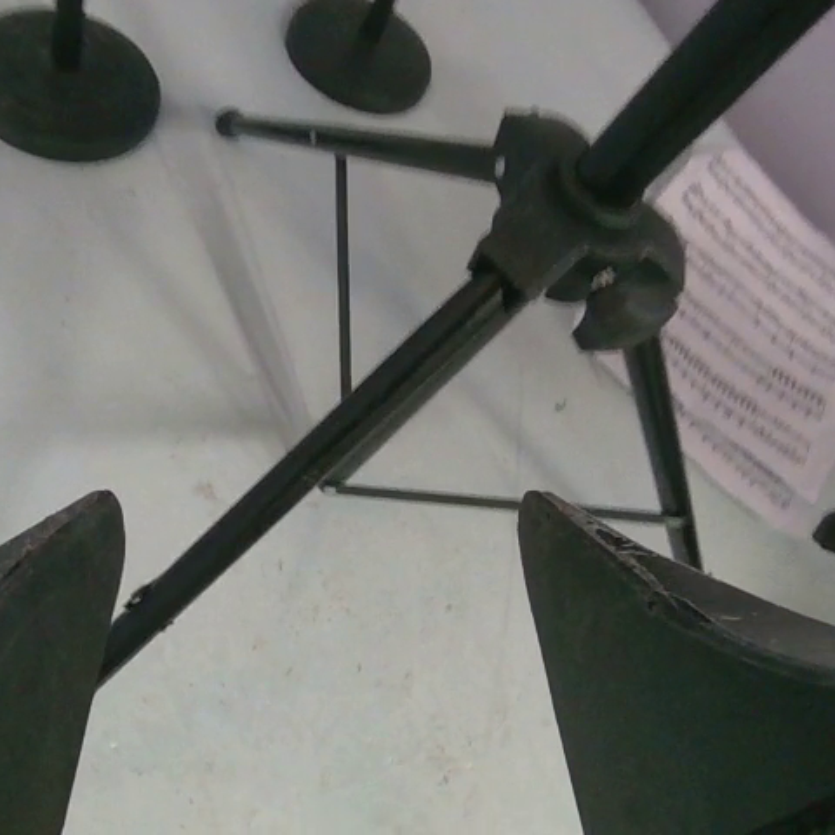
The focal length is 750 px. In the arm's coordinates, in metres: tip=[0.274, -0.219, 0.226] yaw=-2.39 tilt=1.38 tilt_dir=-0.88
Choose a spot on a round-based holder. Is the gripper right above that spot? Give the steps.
Round-based holder: pixel (72, 113)
Spot straight below the gripper: (158, 679)
Offset right in the image: about -0.086 m
Offset up in the image: about 0.303 m
Image right, in the arm's axes = (cos(yaw), sin(yaw)) = (cos(-2.39), sin(-2.39)) = (-0.731, -0.683)
Image up, in the arm's axes = (-sin(yaw), cos(yaw)) = (0.683, -0.731)
Move = offset right * image right + offset up * image up = -0.086 * (-0.731, -0.683) + 0.303 * (0.683, -0.731) = (0.270, -0.163) m
Target = tip + move = (0.274, -0.219) + (0.270, -0.163) = (0.544, -0.382) m
Distance to move = sqrt(0.270^2 + (-0.163)^2) = 0.315 m
Lined up (within 0.02 m)? 0.315 >= 0.02, so no
